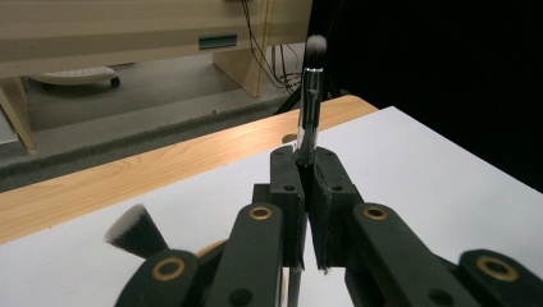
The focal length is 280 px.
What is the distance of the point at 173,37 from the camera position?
128.0 cm

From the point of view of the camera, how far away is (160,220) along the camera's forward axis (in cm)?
30.4

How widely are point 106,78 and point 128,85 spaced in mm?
136

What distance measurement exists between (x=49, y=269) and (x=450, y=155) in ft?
1.86

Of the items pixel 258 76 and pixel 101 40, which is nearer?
pixel 101 40

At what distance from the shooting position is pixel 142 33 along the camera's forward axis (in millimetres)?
1194

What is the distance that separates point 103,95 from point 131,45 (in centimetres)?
52.4

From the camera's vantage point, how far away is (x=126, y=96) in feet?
5.21

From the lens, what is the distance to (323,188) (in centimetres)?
8.4

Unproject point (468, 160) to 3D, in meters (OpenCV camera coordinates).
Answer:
(0.335, 0.012, 0.471)

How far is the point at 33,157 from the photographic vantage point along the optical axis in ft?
3.80

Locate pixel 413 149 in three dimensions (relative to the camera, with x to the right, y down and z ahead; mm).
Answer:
(243, -8, 477)

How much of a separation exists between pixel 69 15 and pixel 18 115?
45.6 cm

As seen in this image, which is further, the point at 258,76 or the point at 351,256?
the point at 258,76

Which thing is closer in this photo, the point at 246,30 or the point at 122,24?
the point at 122,24

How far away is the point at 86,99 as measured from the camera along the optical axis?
1.51 m

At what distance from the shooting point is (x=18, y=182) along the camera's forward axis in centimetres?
106.5
